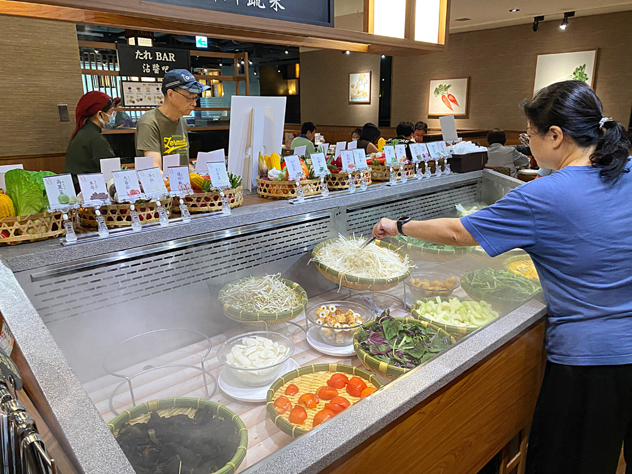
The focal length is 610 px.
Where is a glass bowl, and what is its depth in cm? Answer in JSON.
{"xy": [258, 372], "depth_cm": 184.6}
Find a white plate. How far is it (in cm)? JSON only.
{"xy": [245, 390], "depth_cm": 182.8}
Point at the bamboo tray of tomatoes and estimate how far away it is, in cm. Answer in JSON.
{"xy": [316, 395], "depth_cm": 181.6}
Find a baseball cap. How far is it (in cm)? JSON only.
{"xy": [182, 81], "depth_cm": 306.0}
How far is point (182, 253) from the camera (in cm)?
217.3
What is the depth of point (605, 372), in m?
1.986
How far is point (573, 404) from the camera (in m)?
2.045
